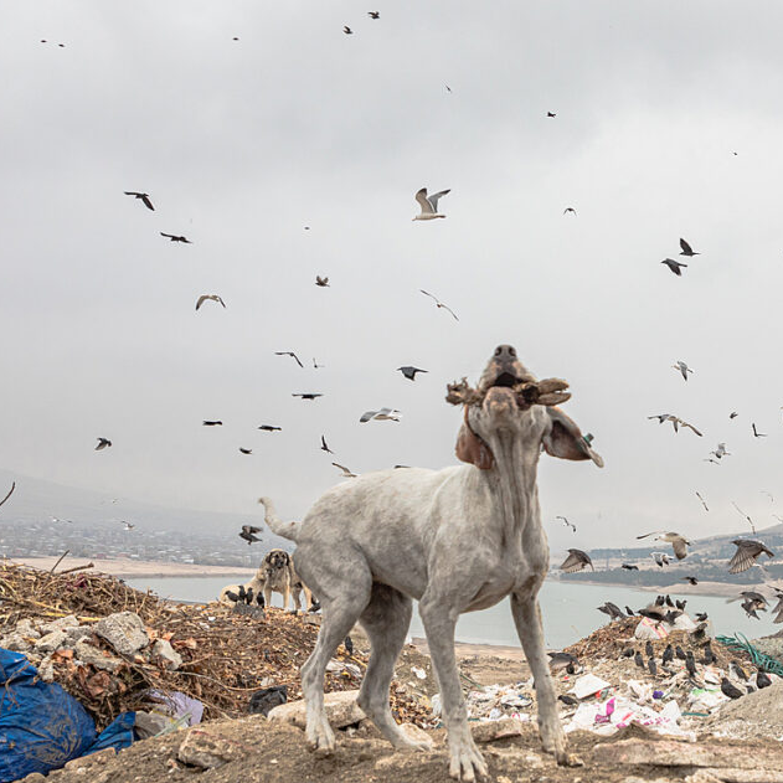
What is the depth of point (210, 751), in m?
4.184
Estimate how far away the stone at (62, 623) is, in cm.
599.8
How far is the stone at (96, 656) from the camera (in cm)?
560.2
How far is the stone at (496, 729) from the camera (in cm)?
436.7
